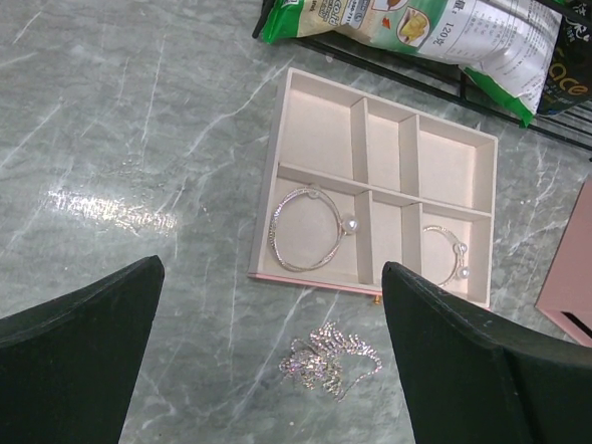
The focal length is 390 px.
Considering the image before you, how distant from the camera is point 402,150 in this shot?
37.1 centimetres

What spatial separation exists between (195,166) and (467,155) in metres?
0.270

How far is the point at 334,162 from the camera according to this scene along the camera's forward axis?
13.69 inches

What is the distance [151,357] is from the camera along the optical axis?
27.8 cm

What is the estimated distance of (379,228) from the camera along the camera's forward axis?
357 millimetres

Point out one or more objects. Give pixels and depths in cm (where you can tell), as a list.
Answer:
- thin pearl bangle (348, 222)
- smaller hoop (461, 249)
- tangled silver chain (329, 360)
- green-and-white packet (417, 18): 28.6 cm
- beige tray (317, 129): 34.4 cm
- marble-patterned table (116, 129): 28.5 cm

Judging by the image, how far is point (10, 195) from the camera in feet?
0.842

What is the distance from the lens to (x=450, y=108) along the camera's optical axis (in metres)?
0.403

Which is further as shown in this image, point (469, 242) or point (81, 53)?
point (469, 242)

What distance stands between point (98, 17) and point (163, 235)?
0.171m

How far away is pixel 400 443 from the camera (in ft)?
1.124

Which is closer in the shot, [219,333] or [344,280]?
[219,333]

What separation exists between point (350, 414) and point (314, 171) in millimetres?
204

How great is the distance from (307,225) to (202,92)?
137mm

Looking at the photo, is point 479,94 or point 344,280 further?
point 479,94

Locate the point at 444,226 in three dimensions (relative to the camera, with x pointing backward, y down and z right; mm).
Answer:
(-380, 4, 142)

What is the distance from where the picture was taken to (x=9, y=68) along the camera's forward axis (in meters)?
0.264

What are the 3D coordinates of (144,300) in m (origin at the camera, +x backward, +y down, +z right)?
(-0.132, 0.027, -0.051)
